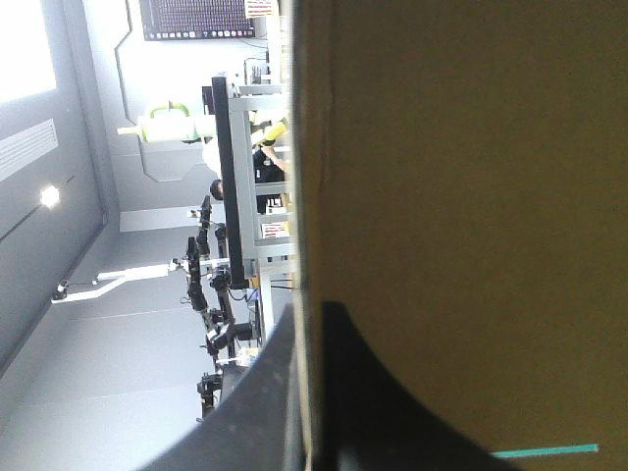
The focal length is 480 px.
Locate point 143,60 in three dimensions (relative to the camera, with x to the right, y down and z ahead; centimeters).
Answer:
(-182.4, -165.8, 535.7)

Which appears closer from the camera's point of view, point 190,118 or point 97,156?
point 190,118

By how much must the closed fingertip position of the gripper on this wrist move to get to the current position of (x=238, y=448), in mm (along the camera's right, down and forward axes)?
(-11, -1, -57)

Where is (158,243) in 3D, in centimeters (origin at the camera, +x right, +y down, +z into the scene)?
(-173.4, 37.3, 556.1)

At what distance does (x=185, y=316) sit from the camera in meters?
4.44

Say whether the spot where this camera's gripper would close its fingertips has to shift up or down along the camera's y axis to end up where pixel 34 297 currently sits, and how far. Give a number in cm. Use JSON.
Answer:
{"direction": "down", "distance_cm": 72.1}

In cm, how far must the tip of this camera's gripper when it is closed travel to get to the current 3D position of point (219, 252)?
260.0

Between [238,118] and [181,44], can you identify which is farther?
[181,44]

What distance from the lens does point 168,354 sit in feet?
12.99

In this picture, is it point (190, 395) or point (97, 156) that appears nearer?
point (190, 395)

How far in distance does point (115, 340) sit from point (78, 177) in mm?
1878

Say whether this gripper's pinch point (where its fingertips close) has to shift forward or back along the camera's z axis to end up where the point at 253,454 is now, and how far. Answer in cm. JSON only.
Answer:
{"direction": "back", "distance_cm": 5.9}

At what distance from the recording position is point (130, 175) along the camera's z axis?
555.8cm

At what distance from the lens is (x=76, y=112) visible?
198.89 inches

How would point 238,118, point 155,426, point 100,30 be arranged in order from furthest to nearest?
1. point 100,30
2. point 155,426
3. point 238,118

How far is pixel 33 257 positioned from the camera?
4.28 metres

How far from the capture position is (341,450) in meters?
0.06

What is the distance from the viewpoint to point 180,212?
5.76 m

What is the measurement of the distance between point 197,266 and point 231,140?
0.70m

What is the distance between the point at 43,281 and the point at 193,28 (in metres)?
3.05

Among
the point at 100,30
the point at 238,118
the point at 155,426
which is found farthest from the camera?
the point at 100,30

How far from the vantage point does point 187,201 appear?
5840 millimetres

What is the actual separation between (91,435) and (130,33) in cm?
398.5

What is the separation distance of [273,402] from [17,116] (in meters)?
4.80

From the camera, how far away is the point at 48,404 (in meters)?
3.43

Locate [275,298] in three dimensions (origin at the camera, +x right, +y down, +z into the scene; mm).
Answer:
(-165, 414, 2290)

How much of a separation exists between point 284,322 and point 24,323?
4.71 m
